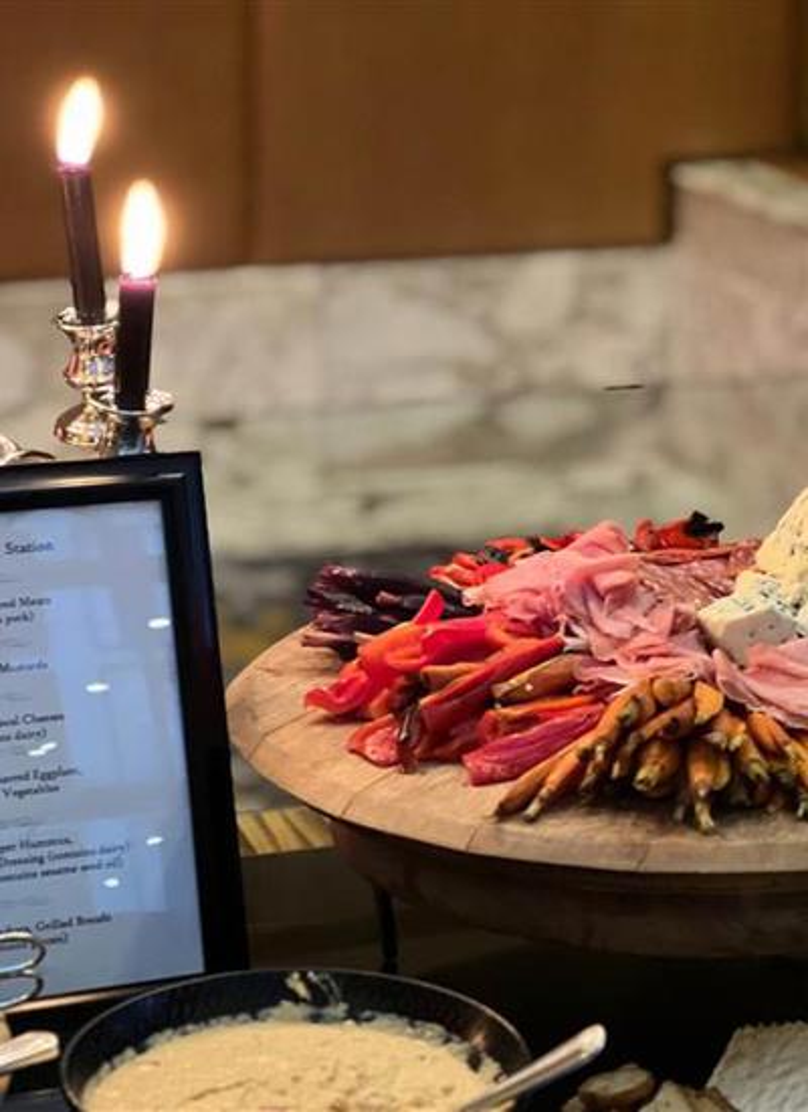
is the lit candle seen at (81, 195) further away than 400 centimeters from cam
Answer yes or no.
No.
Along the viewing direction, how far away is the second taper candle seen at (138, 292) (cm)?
Approximately 182.0 centimeters.
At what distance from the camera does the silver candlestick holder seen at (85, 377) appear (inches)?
Somewhere near 75.8 inches.
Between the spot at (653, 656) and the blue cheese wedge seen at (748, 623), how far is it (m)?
I get 0.062 meters.
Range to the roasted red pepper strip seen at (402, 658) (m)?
Looks like 1.933 meters.
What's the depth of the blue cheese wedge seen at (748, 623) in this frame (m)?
1.905 meters.
